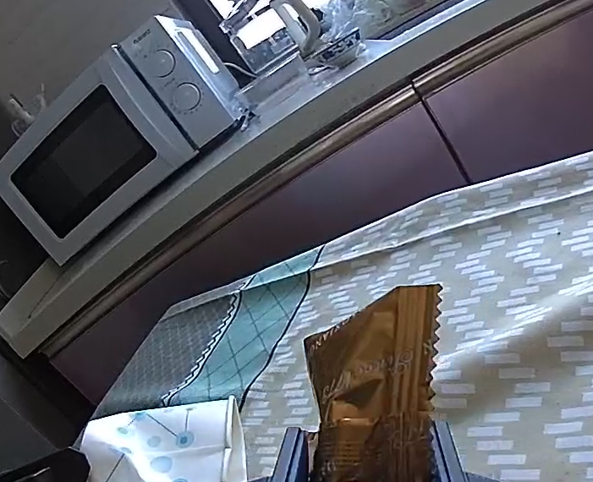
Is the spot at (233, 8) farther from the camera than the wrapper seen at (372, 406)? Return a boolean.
True

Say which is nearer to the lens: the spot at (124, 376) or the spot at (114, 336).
The spot at (124, 376)

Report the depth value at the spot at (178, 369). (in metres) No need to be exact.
0.44 metres

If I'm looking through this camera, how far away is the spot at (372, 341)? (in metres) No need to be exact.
0.11 metres

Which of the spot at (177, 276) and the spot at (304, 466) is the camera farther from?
The spot at (177, 276)

